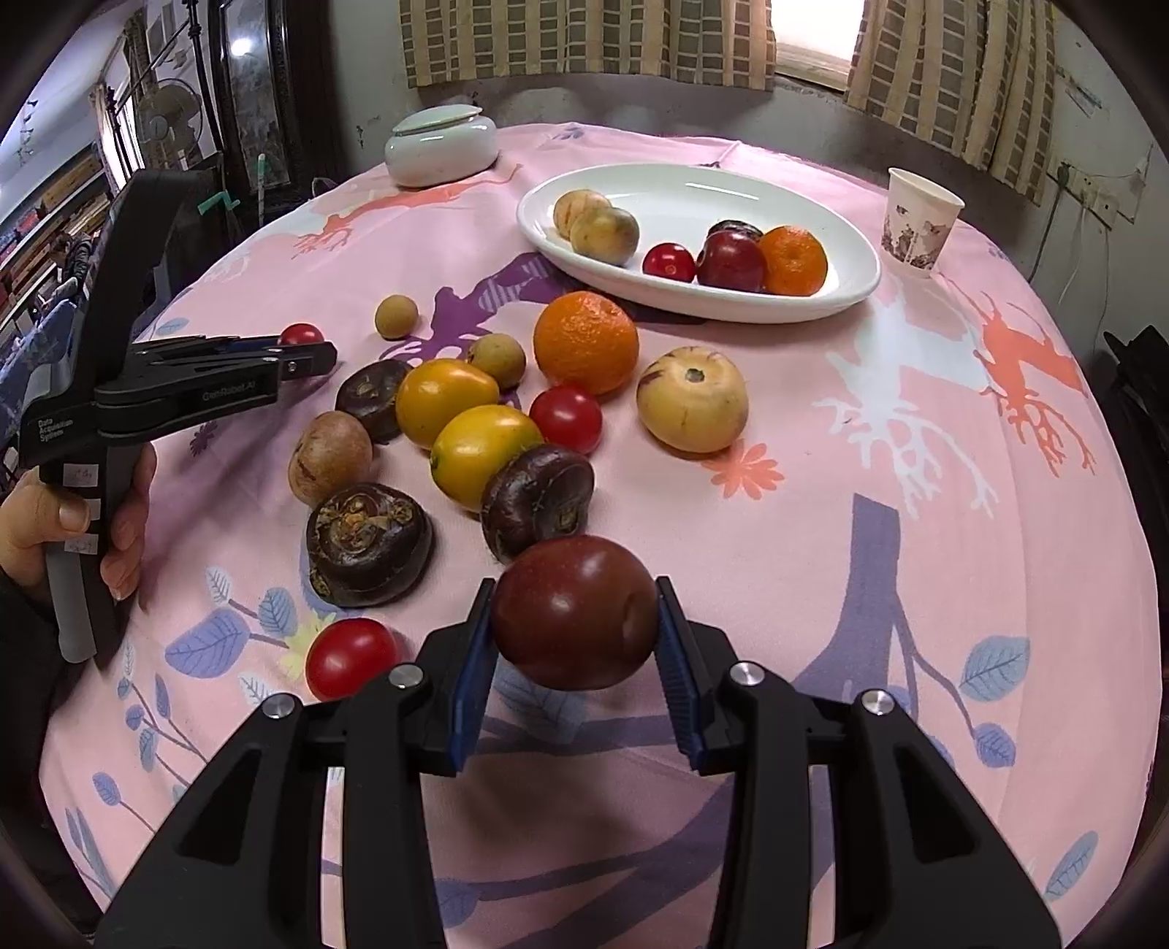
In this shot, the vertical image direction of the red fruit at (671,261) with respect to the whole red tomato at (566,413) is up.
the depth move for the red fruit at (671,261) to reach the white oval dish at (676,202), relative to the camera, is farther
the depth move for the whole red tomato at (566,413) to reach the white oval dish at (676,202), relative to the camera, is farther
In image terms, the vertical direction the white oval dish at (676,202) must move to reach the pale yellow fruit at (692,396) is down.
